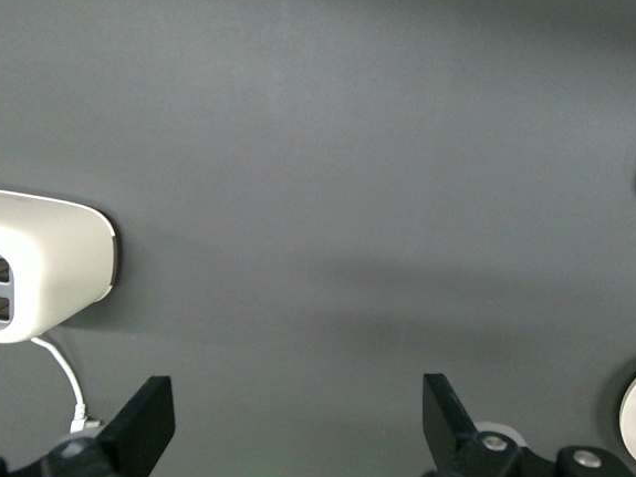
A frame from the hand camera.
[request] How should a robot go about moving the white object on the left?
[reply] Grip its smooth sides gently and take care not to snag or pull the white cable next to it.
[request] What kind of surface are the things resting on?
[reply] They are on a plain, smooth grey surface.
[request] Tell me how far into the scene the spot at (518, 41) sits, measured from the camera. (in cm) Just the number.
[reply] 51
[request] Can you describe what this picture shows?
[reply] A white, rounded appliance-like object with a white cable beside it sits at the left of a grey surface, with black gripper fingers along the bottom and a pale round object partly in view at the right edge.
